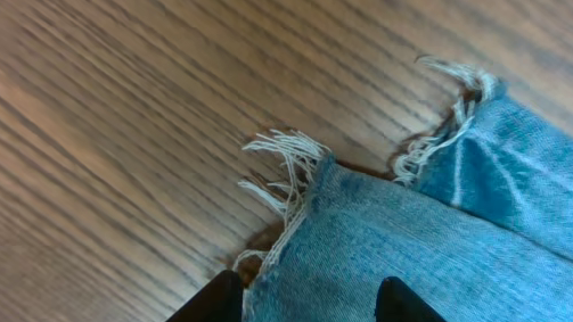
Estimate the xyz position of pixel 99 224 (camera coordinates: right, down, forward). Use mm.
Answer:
(-68, 23, 140)

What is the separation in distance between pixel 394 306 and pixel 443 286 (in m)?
0.057

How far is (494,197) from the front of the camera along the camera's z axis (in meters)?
0.119

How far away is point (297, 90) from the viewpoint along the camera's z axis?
12.2 cm

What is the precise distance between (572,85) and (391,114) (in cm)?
5.7

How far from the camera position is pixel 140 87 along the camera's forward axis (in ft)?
0.424

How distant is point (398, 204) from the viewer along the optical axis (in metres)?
0.122

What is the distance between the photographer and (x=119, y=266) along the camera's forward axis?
14.2 centimetres

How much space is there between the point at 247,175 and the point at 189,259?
3.9 cm

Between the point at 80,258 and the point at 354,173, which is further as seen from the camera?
the point at 80,258

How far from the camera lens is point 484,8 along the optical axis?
0.110 m

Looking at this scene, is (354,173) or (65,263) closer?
(354,173)

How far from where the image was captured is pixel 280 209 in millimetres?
130

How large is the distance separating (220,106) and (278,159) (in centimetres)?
2.7

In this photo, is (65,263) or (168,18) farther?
(65,263)

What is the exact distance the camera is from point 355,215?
124 millimetres

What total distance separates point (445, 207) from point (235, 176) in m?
0.072

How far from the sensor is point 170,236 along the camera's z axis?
0.137 metres

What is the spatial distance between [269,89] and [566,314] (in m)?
0.127

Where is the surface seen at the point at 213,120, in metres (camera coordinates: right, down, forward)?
(-0.024, -0.014, 0.128)

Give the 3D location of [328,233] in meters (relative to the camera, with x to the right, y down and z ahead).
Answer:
(0.015, 0.025, 0.127)
